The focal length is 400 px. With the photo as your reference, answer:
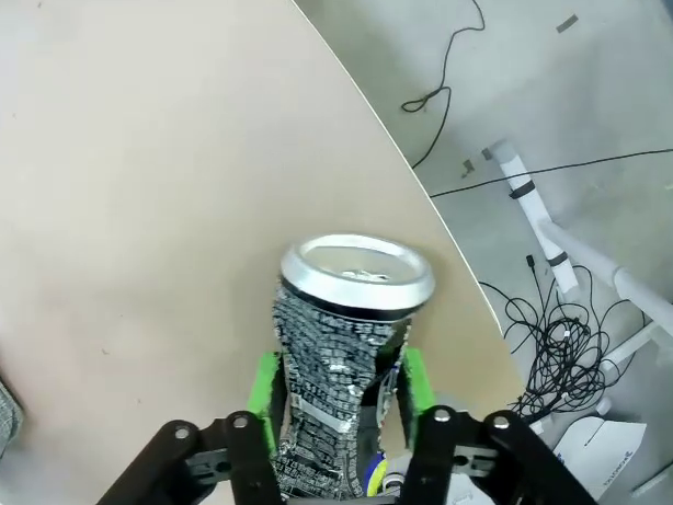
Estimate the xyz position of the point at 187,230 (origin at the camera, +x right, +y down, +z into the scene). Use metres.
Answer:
(-0.065, -0.010, 0.166)

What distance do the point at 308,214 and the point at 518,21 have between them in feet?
3.352

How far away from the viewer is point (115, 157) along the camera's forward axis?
0.523ft

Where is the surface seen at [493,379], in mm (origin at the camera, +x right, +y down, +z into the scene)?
(75, 60, 172)

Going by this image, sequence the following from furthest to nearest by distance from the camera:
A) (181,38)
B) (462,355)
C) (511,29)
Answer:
(511,29), (462,355), (181,38)

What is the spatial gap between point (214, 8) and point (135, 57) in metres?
0.042

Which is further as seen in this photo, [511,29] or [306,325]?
[511,29]

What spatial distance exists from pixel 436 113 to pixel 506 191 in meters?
0.275

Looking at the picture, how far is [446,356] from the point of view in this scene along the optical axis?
0.170m

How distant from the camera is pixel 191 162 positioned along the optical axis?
157 millimetres

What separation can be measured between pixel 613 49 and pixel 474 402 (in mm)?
1162

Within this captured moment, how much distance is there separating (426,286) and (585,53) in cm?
111.8

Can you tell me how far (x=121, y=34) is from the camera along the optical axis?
14.2cm

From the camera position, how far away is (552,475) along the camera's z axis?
2.83 inches

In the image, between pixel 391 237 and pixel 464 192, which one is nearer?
pixel 391 237

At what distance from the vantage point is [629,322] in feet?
3.438

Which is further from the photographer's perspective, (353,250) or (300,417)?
(353,250)

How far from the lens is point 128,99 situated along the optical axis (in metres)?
0.151

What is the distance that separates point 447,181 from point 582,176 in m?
0.401

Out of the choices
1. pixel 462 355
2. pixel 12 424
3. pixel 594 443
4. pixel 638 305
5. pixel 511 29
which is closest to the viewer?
pixel 462 355

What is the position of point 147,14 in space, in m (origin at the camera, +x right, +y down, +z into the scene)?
(-0.083, -0.106, 0.139)

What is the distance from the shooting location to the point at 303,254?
0.133 meters

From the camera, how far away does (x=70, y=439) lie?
0.223m
